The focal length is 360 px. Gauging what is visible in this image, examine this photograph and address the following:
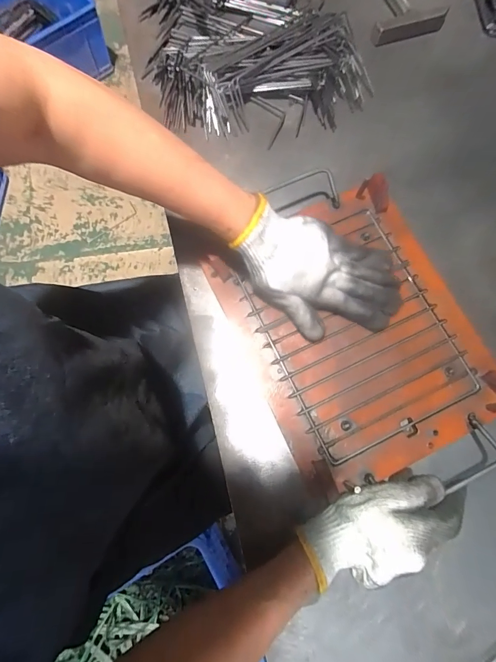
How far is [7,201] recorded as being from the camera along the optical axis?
47.61 inches

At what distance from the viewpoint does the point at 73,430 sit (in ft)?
0.787

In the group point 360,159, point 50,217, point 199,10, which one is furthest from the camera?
point 50,217

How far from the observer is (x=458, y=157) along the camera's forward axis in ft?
1.527

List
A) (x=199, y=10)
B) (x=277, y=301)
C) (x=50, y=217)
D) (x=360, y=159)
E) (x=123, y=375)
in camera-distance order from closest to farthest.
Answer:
(x=123, y=375)
(x=277, y=301)
(x=360, y=159)
(x=199, y=10)
(x=50, y=217)

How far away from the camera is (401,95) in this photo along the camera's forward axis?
48.7 cm

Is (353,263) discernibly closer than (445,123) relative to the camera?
Yes

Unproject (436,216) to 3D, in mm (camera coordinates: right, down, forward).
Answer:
(239, -145, 450)

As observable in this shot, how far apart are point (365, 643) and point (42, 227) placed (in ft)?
4.401

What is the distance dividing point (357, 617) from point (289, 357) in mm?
256

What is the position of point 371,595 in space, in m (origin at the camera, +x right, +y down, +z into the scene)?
(0.120, 0.257, 0.345)

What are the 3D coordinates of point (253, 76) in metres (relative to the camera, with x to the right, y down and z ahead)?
(0.008, -0.335, 0.467)

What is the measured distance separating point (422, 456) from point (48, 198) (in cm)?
136.4

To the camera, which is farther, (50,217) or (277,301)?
(50,217)

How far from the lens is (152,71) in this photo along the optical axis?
490 mm

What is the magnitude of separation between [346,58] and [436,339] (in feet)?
1.262

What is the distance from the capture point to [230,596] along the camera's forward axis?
0.286m

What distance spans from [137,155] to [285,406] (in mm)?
270

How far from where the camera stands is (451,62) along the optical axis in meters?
0.511

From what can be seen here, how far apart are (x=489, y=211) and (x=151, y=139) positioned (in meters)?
0.420

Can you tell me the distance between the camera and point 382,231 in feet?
1.401

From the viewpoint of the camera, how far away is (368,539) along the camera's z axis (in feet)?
0.981

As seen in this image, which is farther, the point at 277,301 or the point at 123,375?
the point at 277,301
